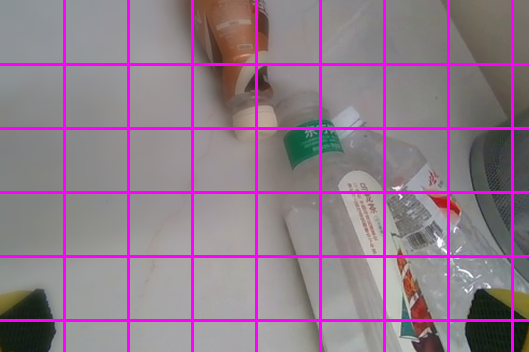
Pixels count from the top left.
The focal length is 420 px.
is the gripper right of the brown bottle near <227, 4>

Yes

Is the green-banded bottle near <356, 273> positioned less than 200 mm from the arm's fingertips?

Yes

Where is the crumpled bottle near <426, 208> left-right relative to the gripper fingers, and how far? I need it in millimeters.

Right by 125 mm

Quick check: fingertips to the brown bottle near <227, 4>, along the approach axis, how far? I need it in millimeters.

Approximately 255 mm

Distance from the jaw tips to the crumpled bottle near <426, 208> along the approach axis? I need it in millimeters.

Approximately 189 mm

